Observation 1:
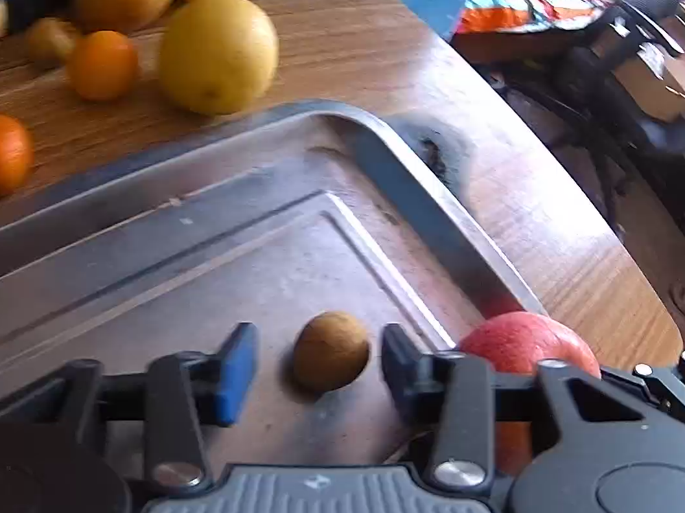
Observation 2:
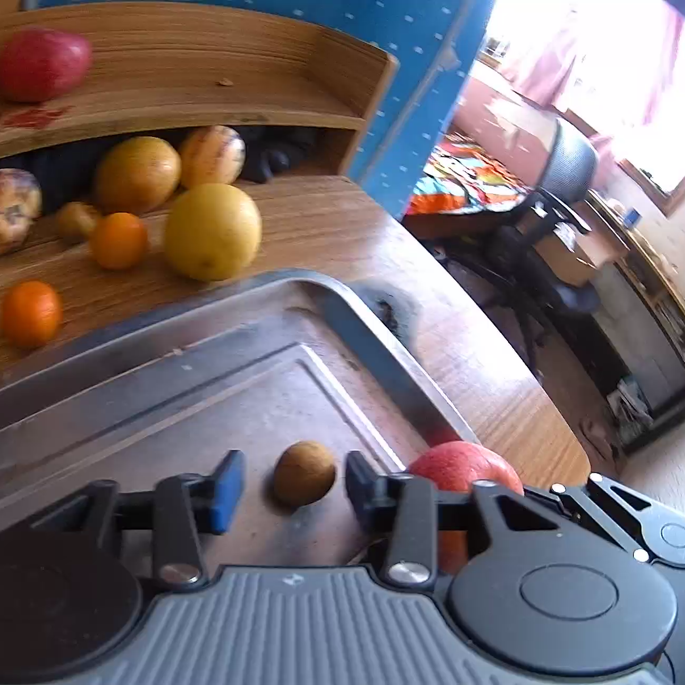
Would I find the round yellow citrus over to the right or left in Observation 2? left
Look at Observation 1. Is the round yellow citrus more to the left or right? left
